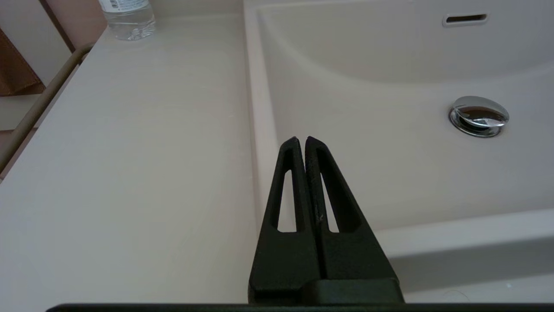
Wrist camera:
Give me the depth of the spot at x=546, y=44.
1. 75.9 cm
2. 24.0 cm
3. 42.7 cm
3.
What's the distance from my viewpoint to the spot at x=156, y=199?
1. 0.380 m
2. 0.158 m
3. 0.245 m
3.
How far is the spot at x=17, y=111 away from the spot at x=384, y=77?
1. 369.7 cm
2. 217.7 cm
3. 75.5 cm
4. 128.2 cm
3.
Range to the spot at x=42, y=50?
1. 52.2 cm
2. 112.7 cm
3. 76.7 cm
1.
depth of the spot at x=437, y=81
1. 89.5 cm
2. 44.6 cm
2.
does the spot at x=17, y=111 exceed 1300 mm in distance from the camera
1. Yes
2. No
2.
